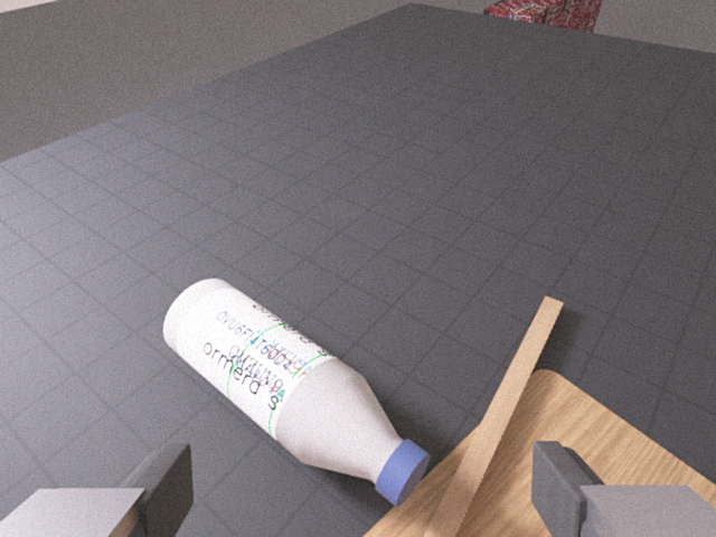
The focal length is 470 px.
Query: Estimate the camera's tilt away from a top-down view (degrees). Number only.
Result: 47
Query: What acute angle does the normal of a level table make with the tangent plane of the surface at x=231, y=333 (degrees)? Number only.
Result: 73
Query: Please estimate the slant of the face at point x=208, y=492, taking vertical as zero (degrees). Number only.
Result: 90
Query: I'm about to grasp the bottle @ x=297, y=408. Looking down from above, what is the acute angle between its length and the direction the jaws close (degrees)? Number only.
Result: 40
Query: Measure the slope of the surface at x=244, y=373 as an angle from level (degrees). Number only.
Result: 42
